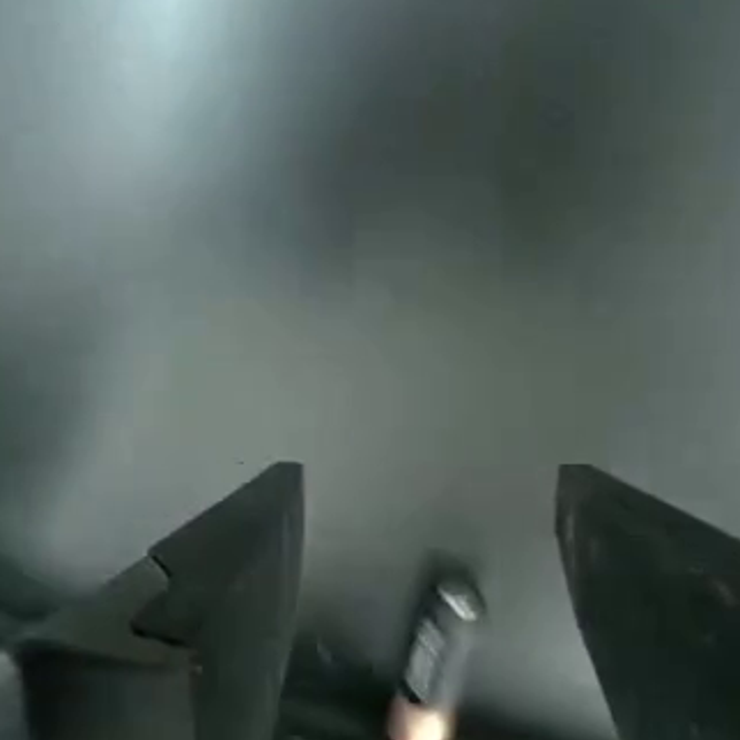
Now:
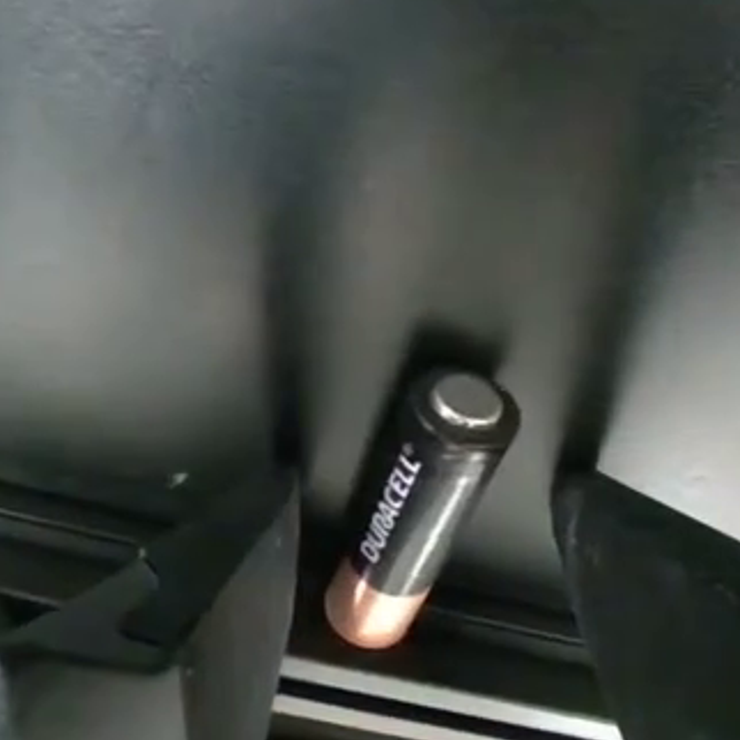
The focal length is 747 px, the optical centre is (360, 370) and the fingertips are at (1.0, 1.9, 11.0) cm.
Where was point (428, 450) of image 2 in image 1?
[445, 619]
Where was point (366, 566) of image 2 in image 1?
[413, 696]
